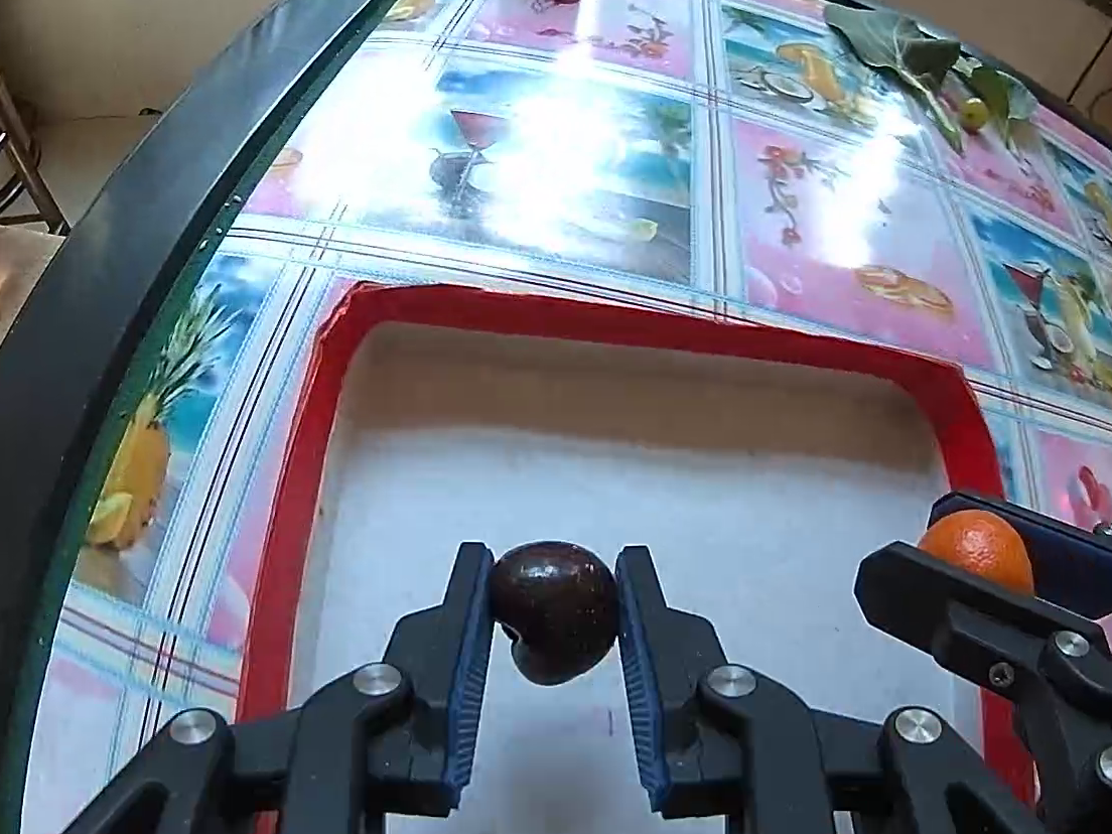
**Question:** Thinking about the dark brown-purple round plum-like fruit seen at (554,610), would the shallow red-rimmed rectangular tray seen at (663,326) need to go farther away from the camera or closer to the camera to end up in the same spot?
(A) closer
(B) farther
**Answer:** A

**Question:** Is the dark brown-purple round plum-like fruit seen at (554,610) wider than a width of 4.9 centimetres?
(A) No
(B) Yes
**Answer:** A

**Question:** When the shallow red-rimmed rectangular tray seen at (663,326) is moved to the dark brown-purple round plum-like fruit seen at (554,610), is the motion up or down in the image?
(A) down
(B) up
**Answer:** A

